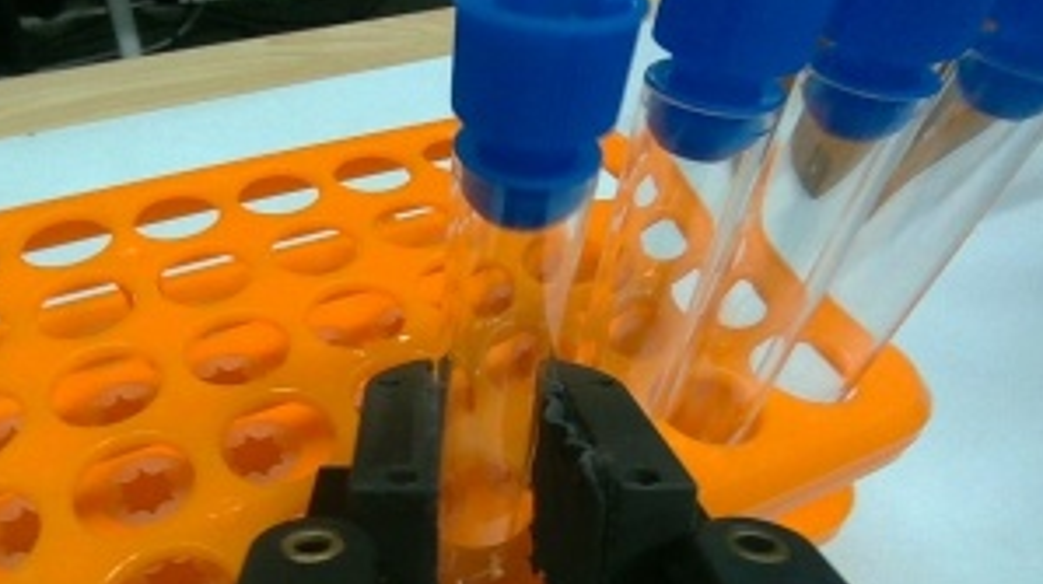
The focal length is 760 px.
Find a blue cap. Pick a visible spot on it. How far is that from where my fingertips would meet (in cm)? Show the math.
Where the fingertips would meet: pixel (481, 454), depth: about 11.4 cm
Blue cap: pixel (547, 33), depth: about 5.1 cm
Forward = object depth - fingertip depth = 5.1 - 11.4 = -6.3 cm
Right of the fingertips: about -0.1 cm
Down from the fingertips: about -3.3 cm
Total distance = sqrt(forward^2 + right^2 + down^2) = sqrt((-6.3)^2 + (-0.1)^2 + (-3.3)^2) = 7.1 cm
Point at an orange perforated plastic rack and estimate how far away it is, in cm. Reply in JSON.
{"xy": [12, 403], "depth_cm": 12.6}
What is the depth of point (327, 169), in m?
0.175
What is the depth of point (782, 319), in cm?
9.3
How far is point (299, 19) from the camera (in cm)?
186.4
